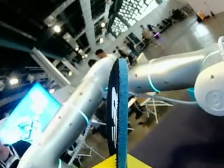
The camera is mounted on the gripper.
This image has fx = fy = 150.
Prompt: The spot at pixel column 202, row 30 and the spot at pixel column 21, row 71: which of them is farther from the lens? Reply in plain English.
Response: In terms of distance to the camera, between the spot at pixel column 202, row 30 and the spot at pixel column 21, row 71 the larger belongs to the spot at pixel column 21, row 71.

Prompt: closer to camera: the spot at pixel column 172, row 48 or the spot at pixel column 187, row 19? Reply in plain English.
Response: When the spot at pixel column 172, row 48 and the spot at pixel column 187, row 19 are compared by distance to the camera, the closer is the spot at pixel column 172, row 48.

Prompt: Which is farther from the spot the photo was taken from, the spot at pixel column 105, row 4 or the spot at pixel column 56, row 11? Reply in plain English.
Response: Checking the spot at pixel column 105, row 4 against the spot at pixel column 56, row 11, the farther from the camera turns out to be the spot at pixel column 105, row 4.

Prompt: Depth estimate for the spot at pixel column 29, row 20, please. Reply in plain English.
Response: The picture puts the spot at pixel column 29, row 20 at a depth of 15.5 feet.

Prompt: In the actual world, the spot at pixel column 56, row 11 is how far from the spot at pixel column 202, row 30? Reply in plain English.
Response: Taking depth into account, the spot at pixel column 56, row 11 and the spot at pixel column 202, row 30 are 18.7 feet apart.

